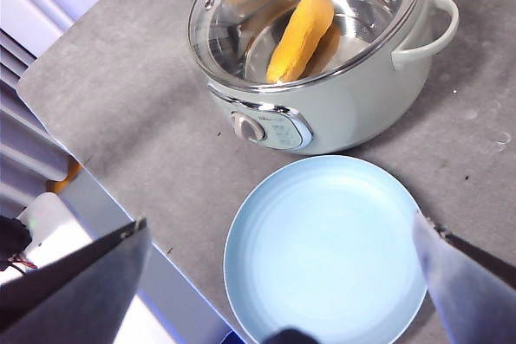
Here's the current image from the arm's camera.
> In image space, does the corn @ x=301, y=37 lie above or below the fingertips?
In the picture, the corn @ x=301, y=37 is above the fingertips.
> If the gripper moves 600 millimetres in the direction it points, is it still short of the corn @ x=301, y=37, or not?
no
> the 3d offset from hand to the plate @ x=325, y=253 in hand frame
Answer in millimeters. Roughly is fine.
41 millimetres to the right, 161 millimetres down and 211 millimetres forward in the hand's frame.
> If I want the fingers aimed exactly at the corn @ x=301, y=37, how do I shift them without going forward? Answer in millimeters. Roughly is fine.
Adjust 19 millimetres to the right and 36 millimetres up.
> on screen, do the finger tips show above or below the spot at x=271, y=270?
The finger tips appear above the spot at x=271, y=270 in the image.
